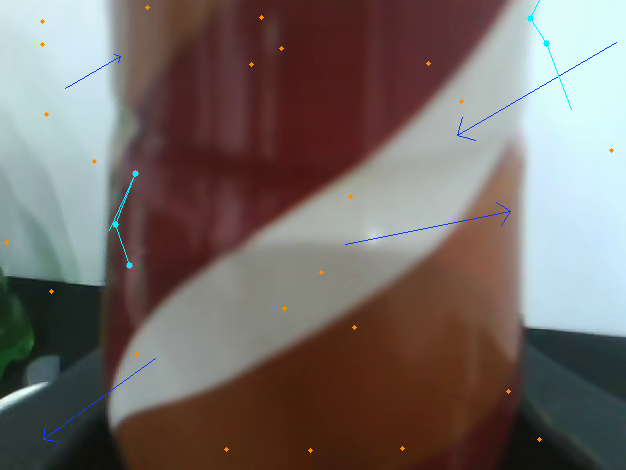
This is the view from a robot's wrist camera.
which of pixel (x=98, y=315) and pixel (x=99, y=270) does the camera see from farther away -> Pixel (x=99, y=270)
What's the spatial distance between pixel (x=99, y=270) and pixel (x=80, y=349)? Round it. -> 8 cm
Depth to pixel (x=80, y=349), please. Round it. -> 29 cm
